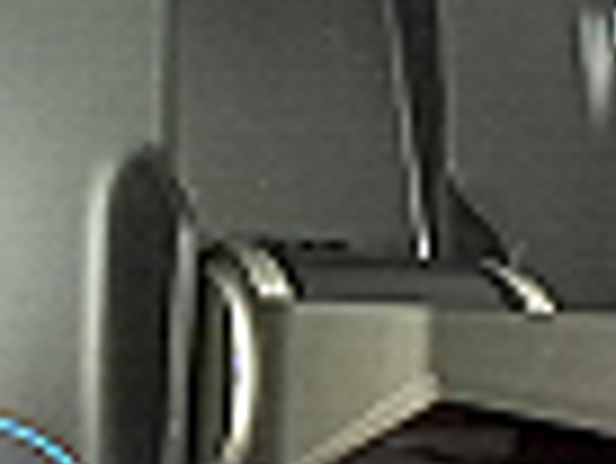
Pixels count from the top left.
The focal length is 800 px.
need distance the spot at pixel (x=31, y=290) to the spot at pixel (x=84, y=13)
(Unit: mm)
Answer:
156 mm
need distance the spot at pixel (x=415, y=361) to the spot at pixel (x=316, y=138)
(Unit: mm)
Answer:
257 mm
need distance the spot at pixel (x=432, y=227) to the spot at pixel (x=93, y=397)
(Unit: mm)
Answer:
250 mm
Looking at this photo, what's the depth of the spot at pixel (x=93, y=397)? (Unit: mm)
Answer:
389 mm
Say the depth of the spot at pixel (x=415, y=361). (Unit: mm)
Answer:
289 mm
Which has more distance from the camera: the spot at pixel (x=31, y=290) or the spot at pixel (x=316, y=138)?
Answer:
the spot at pixel (x=316, y=138)
